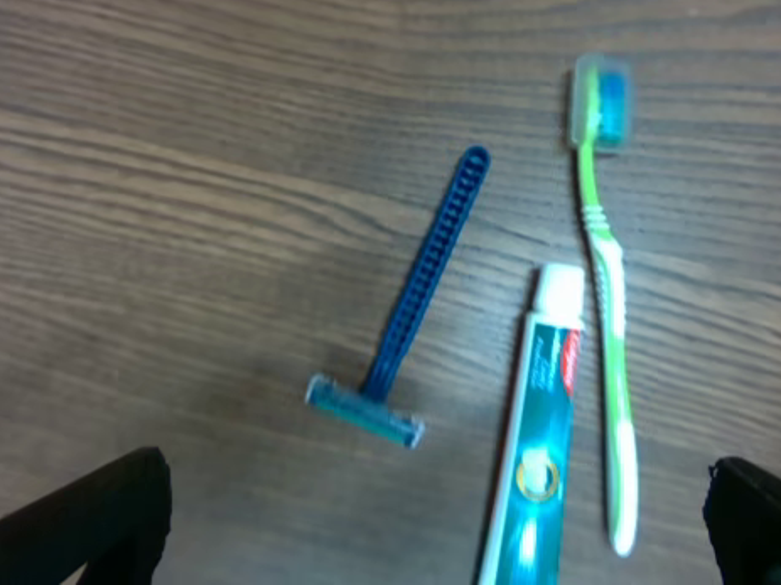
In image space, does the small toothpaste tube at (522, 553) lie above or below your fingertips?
below

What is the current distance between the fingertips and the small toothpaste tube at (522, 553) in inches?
5 in

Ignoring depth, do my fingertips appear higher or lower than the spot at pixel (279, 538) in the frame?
higher

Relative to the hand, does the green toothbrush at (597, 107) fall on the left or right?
right

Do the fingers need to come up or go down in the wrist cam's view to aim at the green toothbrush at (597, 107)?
up

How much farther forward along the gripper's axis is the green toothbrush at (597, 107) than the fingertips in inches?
6 in

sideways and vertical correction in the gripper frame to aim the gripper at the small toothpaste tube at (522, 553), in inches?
1 in to the right, 4 in down

